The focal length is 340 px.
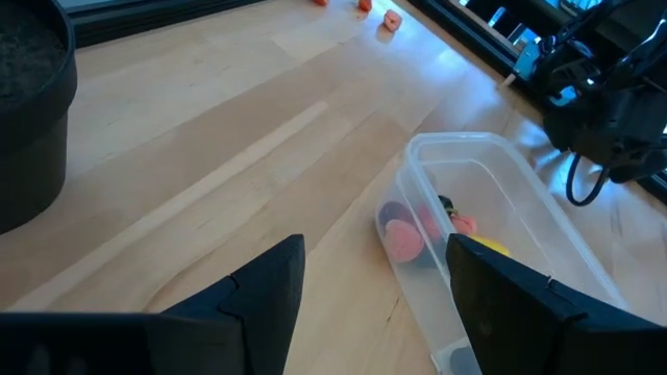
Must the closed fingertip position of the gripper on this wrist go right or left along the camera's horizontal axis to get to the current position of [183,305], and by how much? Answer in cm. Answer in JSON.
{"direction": "left", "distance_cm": 3.9}

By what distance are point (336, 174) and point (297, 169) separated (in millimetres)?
37

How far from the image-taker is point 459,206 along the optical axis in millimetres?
323

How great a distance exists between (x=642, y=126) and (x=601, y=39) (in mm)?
208

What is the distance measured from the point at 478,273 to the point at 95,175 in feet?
0.79

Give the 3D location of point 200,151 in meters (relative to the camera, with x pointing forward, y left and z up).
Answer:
(0.263, 0.106, 0.031)

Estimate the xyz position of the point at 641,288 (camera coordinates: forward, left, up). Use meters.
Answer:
(0.410, -0.375, -0.119)

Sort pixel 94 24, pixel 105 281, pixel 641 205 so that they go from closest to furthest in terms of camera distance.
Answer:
pixel 105 281 < pixel 94 24 < pixel 641 205

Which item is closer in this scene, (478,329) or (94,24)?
(478,329)

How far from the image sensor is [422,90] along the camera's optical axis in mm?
457

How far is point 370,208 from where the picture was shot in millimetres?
304

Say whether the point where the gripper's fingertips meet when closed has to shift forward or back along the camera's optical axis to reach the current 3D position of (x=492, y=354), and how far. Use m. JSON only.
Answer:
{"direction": "back", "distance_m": 0.033}

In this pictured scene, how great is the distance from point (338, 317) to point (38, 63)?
219 millimetres

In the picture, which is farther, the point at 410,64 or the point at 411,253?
the point at 410,64

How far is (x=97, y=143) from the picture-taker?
23.3cm

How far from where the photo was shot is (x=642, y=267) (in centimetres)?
43.7

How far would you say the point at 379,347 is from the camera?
237 mm

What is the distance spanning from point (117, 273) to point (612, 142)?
1.603ft

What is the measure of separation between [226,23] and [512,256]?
0.37 metres

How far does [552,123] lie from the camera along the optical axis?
1.562 ft

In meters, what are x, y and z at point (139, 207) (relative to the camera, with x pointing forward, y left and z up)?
(0.221, 0.130, -0.011)

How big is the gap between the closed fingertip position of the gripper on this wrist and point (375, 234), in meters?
0.18

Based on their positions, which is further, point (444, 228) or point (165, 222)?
point (165, 222)

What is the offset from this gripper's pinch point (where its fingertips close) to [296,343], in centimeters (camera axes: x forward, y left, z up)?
(10.6, 3.6, -7.9)

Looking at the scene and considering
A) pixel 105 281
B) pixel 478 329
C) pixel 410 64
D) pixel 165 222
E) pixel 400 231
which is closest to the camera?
pixel 478 329

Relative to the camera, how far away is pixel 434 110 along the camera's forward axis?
1.443 ft

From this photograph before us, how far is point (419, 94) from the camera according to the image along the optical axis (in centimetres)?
44.8
